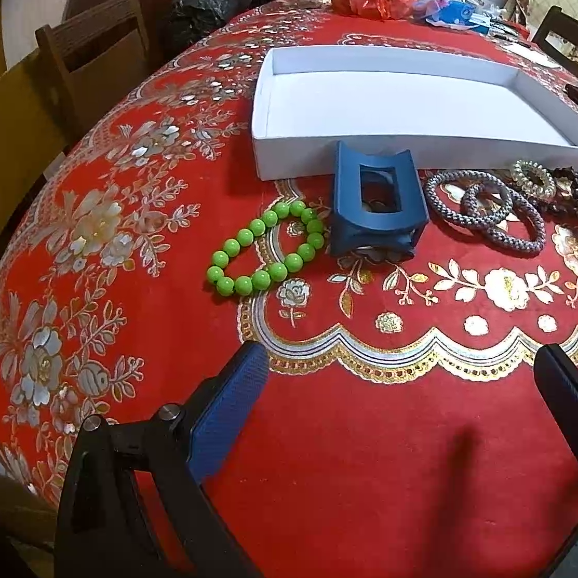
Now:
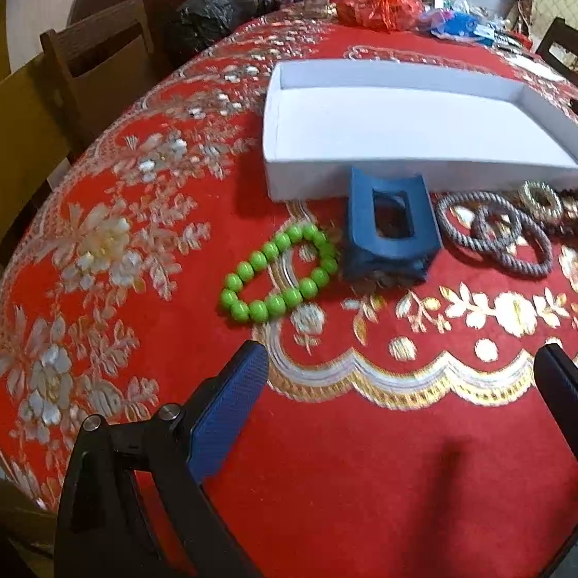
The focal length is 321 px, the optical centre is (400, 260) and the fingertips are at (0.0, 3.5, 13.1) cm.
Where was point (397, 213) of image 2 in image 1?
[384, 188]
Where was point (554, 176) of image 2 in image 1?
[546, 155]
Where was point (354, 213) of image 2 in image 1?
[340, 189]
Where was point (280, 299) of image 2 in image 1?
[266, 274]
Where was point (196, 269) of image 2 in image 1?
[184, 247]
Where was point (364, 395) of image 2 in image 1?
[348, 369]
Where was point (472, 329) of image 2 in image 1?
[461, 303]
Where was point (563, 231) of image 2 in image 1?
[556, 209]
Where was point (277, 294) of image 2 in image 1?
[263, 269]
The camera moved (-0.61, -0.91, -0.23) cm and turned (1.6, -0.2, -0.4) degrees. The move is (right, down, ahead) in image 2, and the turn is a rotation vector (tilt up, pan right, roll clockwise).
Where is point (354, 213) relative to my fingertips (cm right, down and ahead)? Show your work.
In image 1: (340, 189)
Lens distortion: too large to triangulate
Depth by eye ≈ 15.7 cm
Right of the camera = (x − centre x) × depth ÷ focal length = (354 − 400) × 15.7 ÷ 321 = -2.2 cm
Down from the camera = (y − centre y) × depth ÷ focal length = (213 − 260) × 15.7 ÷ 321 = -2.3 cm
Offset = (right, down, depth) − fingertips = (-2.2, -2.3, 15.7) − (0.0, 3.5, 13.1) = (-2.2, -5.8, 2.6) cm
Between the fingers? no
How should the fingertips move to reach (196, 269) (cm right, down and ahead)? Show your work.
In image 1: (184, 247)
Lens distortion: too large to triangulate
Depth by eye ≈ 15.6 cm
Right of the camera ≈ -11.6 cm
Down from the camera ≈ 0.5 cm
Offset = (right, down, depth) − fingertips = (-11.6, 0.5, 15.6) − (0.0, 3.5, 13.1) = (-11.6, -3.0, 2.5) cm
Between the fingers? no
